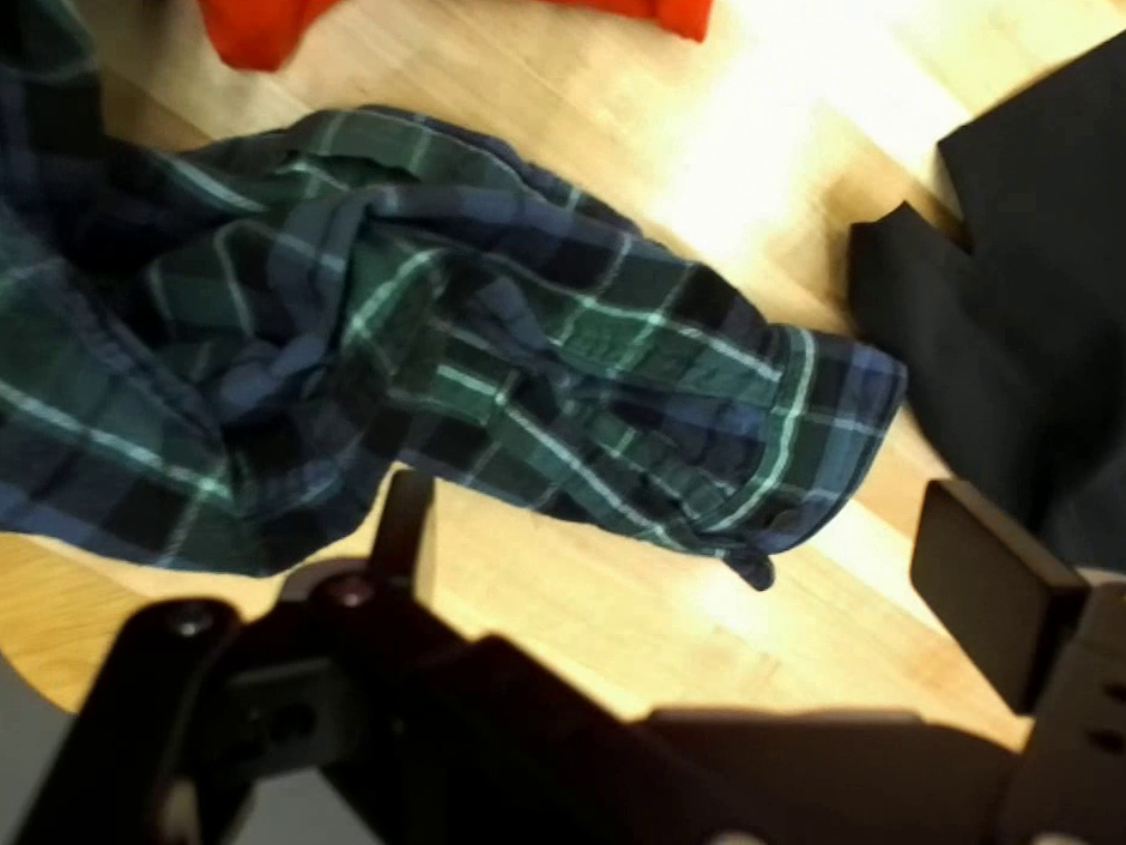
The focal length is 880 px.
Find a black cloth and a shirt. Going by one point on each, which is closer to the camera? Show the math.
Black cloth: pixel (1085, 331), depth ≈ 31.3 cm
Shirt: pixel (116, 345), depth ≈ 23.2 cm
Compare the depths: 23.2 < 31.3
Closer to the camera: shirt
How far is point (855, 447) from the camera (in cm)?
32.0
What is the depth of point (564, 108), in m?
0.30
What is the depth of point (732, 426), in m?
0.30
